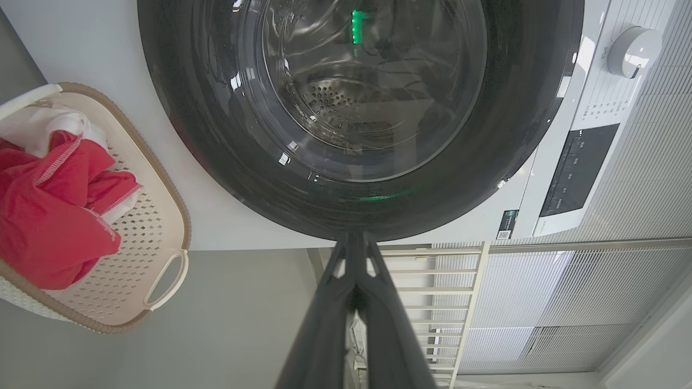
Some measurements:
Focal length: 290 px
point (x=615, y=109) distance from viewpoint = 14.8 inches.
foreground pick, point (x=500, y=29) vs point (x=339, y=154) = Point (x=500, y=29).
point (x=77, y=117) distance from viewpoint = 12.5 inches.
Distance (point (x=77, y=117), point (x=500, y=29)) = 18.8 inches.
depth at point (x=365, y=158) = 16.9 inches.
